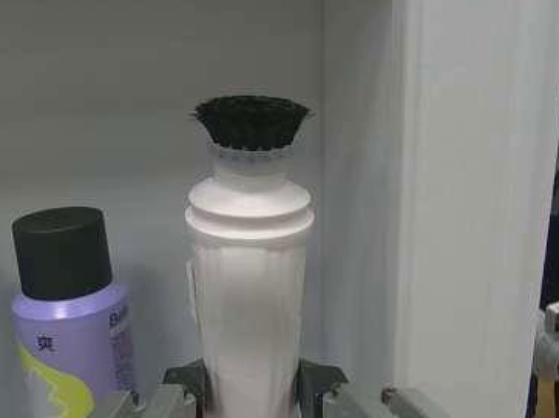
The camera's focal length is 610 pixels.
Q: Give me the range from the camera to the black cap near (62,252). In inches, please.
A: 9 in
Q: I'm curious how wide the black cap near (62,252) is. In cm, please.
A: 3 cm
